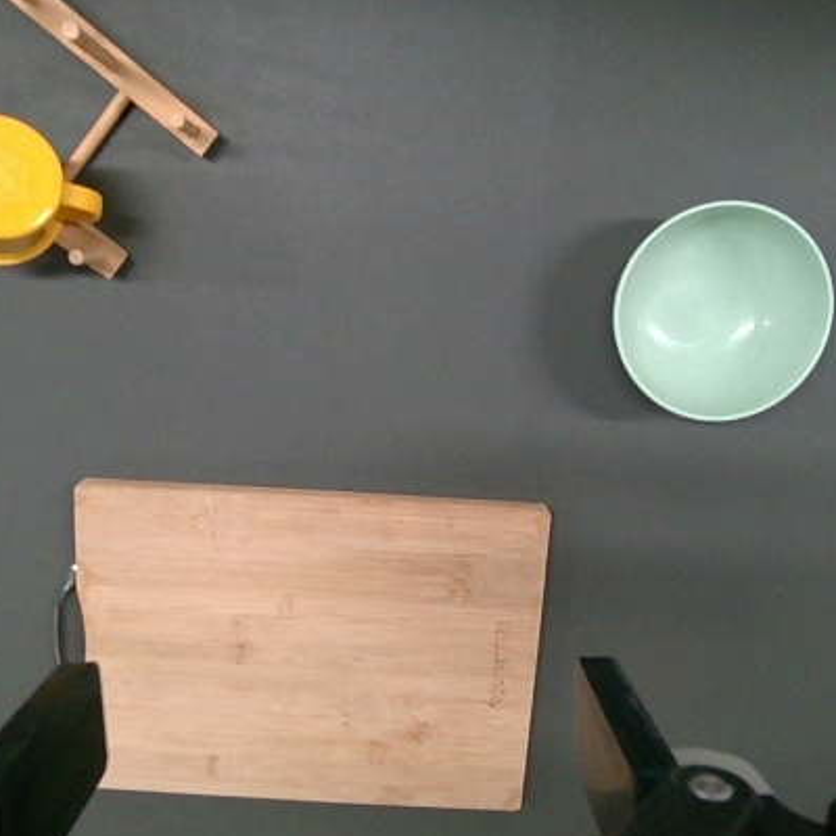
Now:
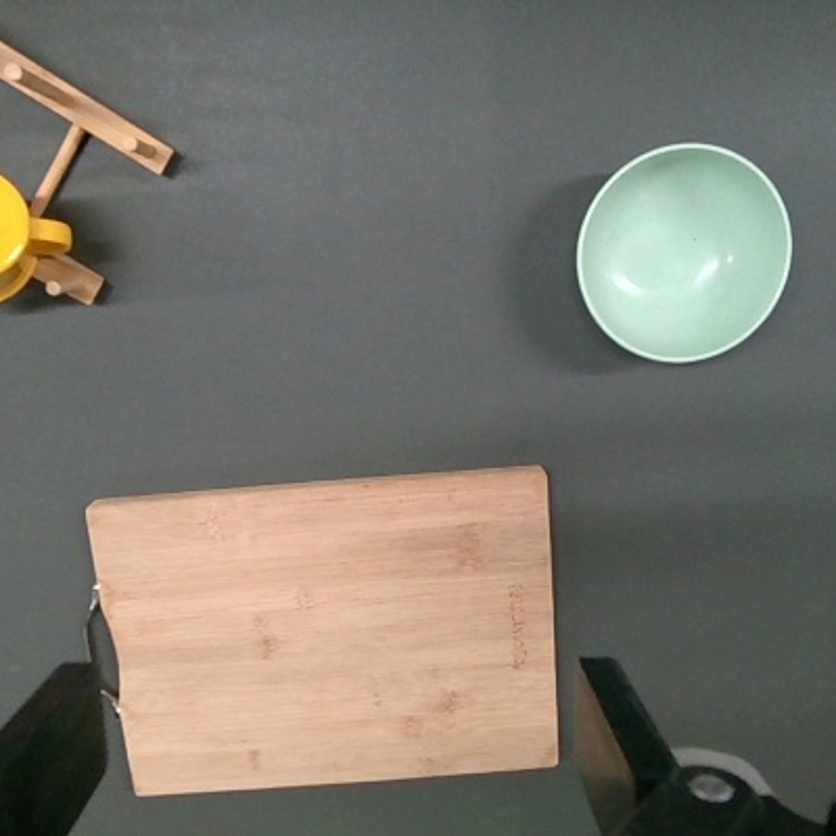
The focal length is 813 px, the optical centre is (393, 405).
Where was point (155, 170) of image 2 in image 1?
[197, 151]
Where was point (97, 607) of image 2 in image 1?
[72, 588]
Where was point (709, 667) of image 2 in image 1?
[686, 730]
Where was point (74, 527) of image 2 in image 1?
[59, 503]
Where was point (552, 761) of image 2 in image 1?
[515, 805]
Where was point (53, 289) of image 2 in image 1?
[75, 258]
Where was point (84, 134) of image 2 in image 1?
[129, 104]
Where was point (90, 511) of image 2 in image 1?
[80, 489]
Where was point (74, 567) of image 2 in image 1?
[53, 544]
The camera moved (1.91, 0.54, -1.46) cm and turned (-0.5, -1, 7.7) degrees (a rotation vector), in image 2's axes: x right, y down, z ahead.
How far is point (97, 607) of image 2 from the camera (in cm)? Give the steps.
Same point in image 1: (72, 588)
Lens distortion: small
Corrected for the turn = (72, 588) rotated by (0.5, 1, -7.7) degrees = (116, 619)
Shift in x = 116 - 97 = 19 px
Pixels from centre = 116 - 393 = -277 px
Depth = (focal length * move right - pixels from centre * move ahead) / shift = (813 * 1.91 - (-277) * (-1.46)) / 19 = (1552.83 - 404.42) / 19 = 1148.41 / 19 = 60.4 cm
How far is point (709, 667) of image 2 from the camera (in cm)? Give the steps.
Same point in image 1: (686, 730)
Lens distortion: small
Corrected for the turn = (686, 730) rotated by (0.5, 1, -7.7) degrees = (742, 681)
Shift in x = 742 - 709 = 33 px
Pixels from centre = 742 - 393 = 349 px
Depth = (focal length * move right - pixels from centre * move ahead) / shift = (813 * 1.91 - 349 * (-1.46)) / 33 = (1552.83 - (-509.54)) / 33 = 2062.37 / 33 = 62.5 cm
